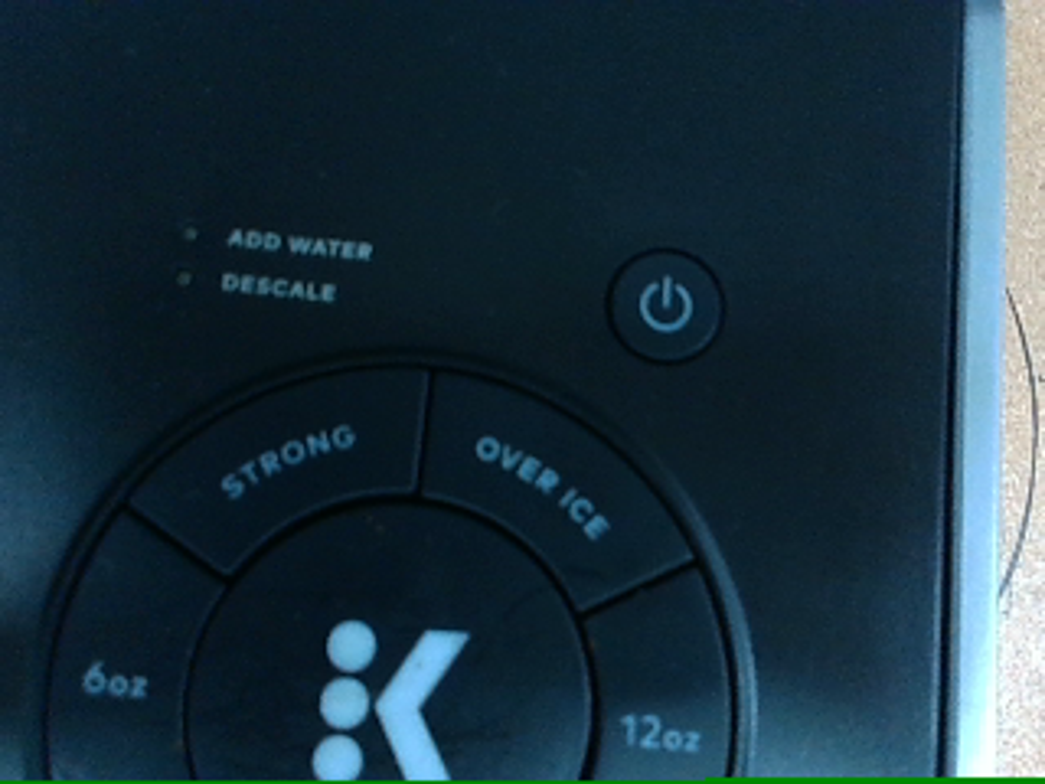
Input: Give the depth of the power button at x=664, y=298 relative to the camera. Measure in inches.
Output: 4.1 in
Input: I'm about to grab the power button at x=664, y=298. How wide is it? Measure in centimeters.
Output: 1.1 cm
